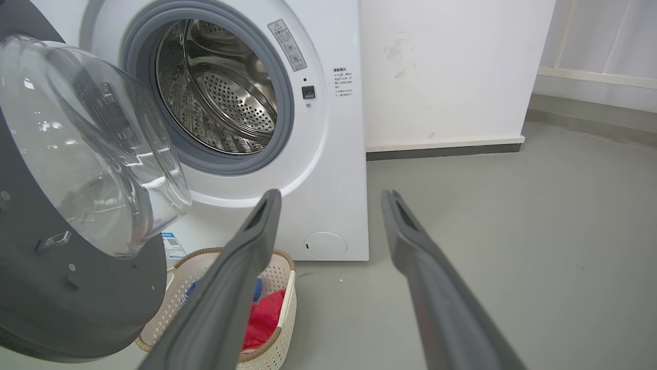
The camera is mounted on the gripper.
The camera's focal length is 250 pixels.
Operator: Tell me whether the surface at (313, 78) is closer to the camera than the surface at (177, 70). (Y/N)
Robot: Y
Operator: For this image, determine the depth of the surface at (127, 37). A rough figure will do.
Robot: 44 cm
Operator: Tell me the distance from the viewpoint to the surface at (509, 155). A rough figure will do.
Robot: 107 cm
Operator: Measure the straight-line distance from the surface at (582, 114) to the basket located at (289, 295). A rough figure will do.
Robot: 162 cm
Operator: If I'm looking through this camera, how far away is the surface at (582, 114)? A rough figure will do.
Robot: 121 cm
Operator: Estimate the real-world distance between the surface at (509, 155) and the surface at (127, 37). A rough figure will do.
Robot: 131 cm
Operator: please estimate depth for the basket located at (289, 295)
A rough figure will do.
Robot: 48 cm
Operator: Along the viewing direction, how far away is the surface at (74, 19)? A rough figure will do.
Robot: 42 cm
